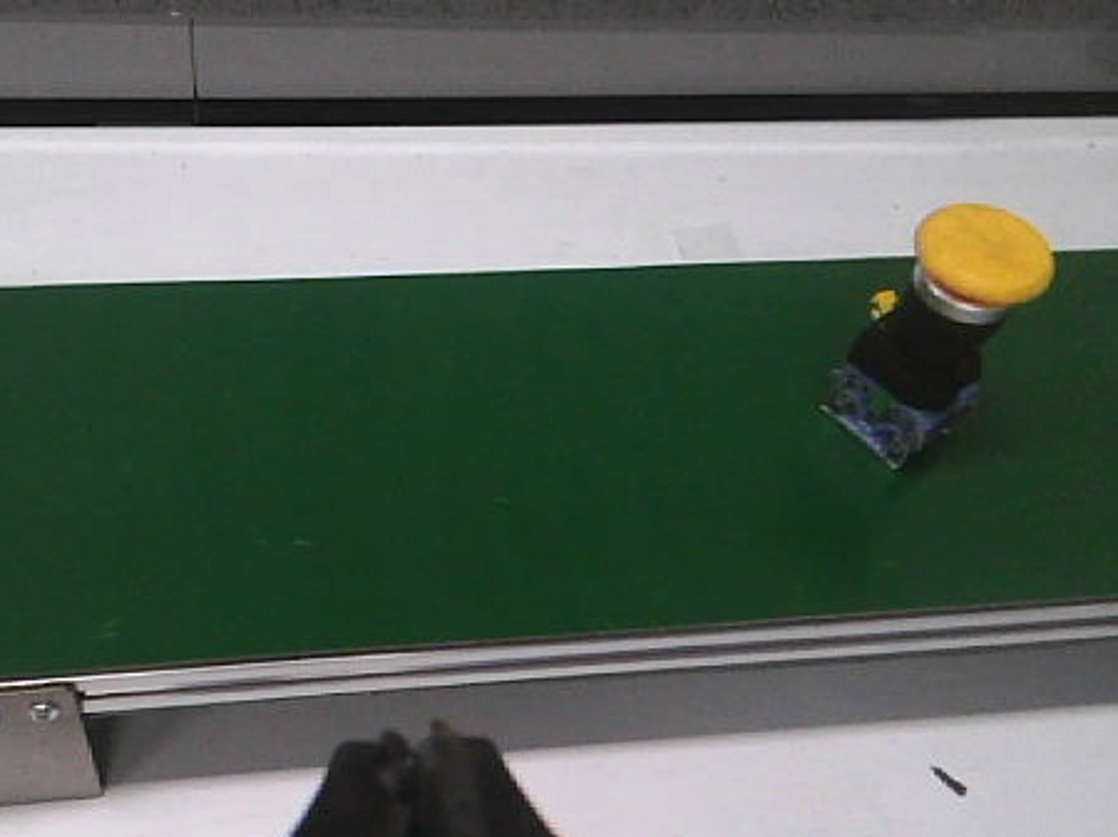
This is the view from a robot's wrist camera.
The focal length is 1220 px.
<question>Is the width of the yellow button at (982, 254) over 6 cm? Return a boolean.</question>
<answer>False</answer>
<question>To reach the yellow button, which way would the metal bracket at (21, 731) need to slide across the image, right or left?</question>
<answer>Right</answer>
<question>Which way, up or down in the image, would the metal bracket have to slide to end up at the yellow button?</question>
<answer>Up</answer>
